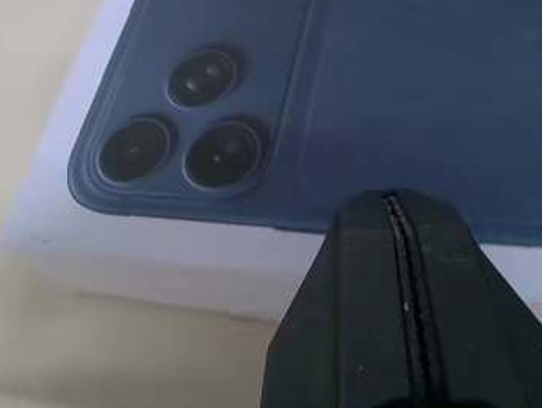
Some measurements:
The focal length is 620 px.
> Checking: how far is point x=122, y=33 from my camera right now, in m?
around 0.133 m
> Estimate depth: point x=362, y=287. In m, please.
around 0.069 m
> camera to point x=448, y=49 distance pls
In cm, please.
around 11.1 cm
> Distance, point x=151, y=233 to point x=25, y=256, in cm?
around 2.6 cm
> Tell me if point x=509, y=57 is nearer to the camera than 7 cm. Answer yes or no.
no
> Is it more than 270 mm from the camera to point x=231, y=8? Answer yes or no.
no
